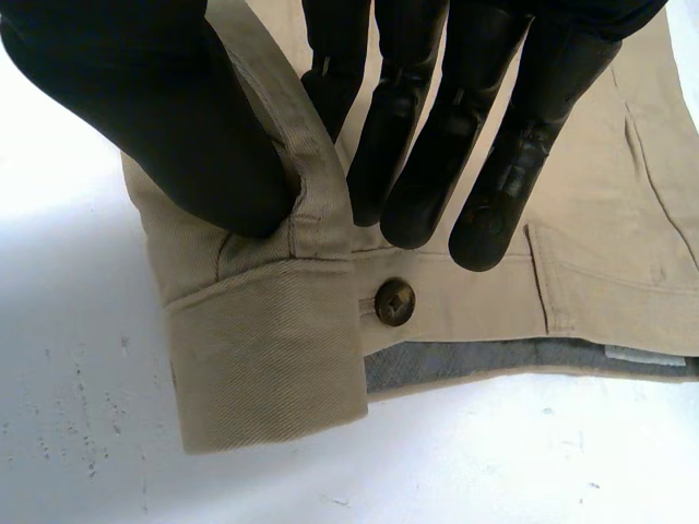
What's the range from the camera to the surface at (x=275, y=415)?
9.4 centimeters
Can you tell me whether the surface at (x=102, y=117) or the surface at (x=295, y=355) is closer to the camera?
the surface at (x=102, y=117)
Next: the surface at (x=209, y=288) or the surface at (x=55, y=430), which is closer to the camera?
the surface at (x=209, y=288)
